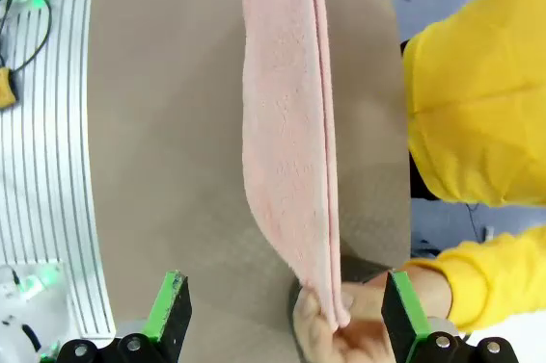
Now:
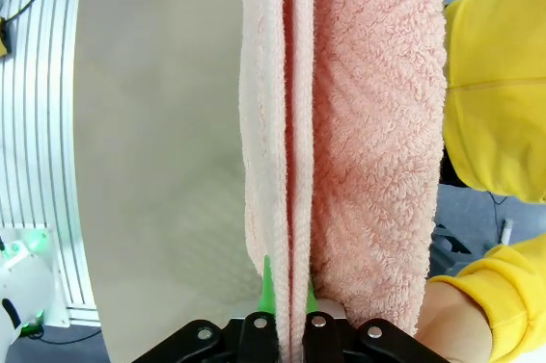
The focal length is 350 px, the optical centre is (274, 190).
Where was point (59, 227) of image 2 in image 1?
[72, 262]
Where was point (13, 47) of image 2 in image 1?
[21, 96]
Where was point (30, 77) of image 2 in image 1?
[38, 123]
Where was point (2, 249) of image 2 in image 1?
[17, 283]
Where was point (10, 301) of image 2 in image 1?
[29, 327]
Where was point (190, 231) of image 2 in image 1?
[198, 249]
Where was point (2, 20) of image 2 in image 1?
[9, 71]
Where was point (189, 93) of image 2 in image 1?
[190, 129]
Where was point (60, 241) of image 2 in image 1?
[73, 275]
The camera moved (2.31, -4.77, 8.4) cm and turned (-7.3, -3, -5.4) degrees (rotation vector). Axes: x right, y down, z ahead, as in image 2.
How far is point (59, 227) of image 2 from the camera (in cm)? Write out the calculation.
Match in image 1: (72, 262)
Lens distortion: too large to triangulate
Estimated depth ~ 62.6 cm
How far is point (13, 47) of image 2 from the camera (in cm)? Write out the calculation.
Match in image 1: (21, 96)
Lens distortion: too large to triangulate
Estimated depth ~ 52.9 cm
